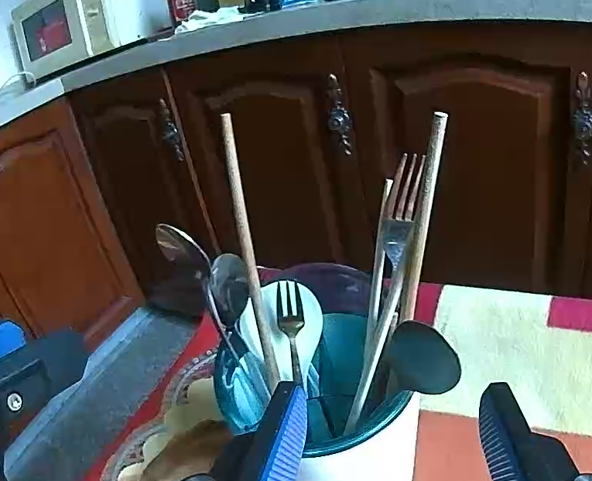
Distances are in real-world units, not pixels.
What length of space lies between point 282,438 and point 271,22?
2.511ft

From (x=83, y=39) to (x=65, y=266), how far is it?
652mm

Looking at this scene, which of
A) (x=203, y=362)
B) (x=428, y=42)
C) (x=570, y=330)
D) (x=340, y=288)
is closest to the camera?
(x=340, y=288)

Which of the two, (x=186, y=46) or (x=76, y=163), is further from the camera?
(x=76, y=163)

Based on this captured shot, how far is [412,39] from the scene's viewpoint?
26.06 inches

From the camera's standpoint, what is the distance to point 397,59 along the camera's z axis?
69.2cm

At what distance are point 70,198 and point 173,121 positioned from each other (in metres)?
0.406

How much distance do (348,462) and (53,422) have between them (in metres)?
1.234

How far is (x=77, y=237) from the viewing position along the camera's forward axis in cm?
120.2

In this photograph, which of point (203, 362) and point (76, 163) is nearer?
point (203, 362)

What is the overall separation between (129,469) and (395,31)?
66.6 cm

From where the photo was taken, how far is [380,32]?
2.232ft

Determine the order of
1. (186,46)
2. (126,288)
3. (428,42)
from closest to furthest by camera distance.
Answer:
1. (428,42)
2. (186,46)
3. (126,288)

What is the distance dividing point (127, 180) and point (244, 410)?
1.014 meters

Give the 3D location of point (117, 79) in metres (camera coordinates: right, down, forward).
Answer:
(-0.422, -0.369, 1.003)

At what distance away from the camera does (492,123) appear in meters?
0.670

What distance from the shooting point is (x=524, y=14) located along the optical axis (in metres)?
0.544

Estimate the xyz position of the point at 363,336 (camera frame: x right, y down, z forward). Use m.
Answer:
(0.043, 0.062, 0.302)

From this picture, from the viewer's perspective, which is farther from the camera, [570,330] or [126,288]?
[126,288]

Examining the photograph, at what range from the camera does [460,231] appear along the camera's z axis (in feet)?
2.626

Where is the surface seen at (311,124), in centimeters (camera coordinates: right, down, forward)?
(2.3, -20.5, 83.3)

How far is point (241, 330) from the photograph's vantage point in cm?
29.0

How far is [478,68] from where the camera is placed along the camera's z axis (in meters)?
0.640
